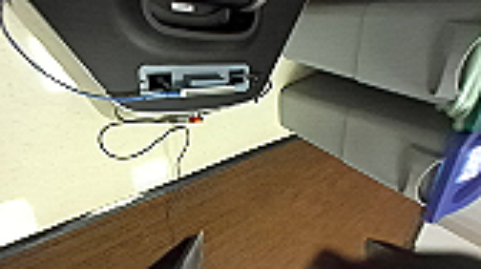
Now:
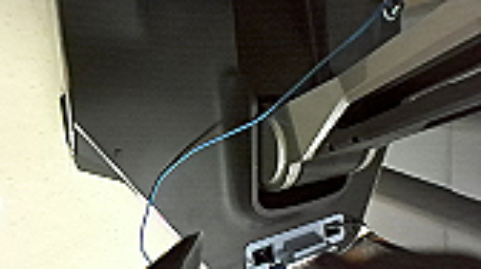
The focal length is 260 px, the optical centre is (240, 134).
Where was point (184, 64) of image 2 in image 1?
out of view
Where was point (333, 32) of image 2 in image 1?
out of view
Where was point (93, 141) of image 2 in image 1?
out of view
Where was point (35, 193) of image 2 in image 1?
out of view
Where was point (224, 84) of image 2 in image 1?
out of view
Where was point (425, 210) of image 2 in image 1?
[331, 102]
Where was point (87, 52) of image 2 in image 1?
out of view
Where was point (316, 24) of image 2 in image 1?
out of view
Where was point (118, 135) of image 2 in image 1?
out of view
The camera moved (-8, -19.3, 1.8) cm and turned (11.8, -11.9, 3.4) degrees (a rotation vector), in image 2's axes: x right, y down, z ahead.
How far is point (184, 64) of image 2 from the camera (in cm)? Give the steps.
In image 1: out of view, so can't triangulate
Estimated depth: about 36.1 cm
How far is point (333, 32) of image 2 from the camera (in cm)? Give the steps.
In image 1: out of view, so can't triangulate
Estimated depth: about 48.5 cm
